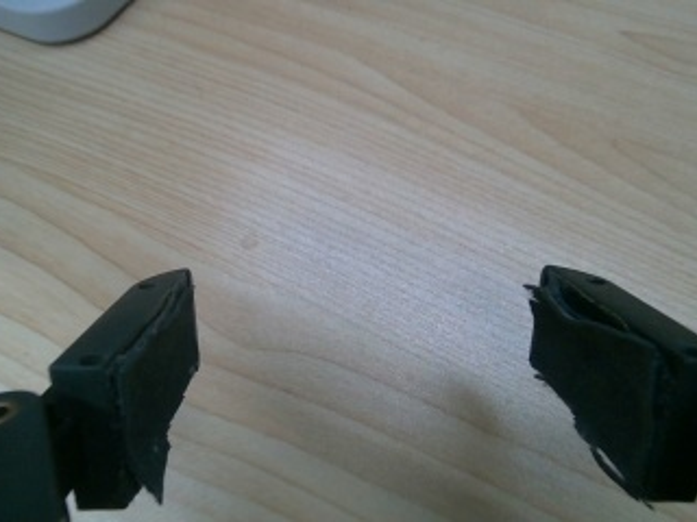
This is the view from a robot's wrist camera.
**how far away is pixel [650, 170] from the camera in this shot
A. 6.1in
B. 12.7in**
A. 6.1in

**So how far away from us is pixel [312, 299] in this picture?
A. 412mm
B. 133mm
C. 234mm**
B. 133mm

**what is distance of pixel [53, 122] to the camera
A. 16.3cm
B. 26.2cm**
A. 16.3cm

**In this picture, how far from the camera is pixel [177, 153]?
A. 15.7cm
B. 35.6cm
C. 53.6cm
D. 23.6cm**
A. 15.7cm

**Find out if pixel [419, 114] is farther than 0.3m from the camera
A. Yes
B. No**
B. No

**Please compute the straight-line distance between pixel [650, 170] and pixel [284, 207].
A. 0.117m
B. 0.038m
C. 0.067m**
A. 0.117m

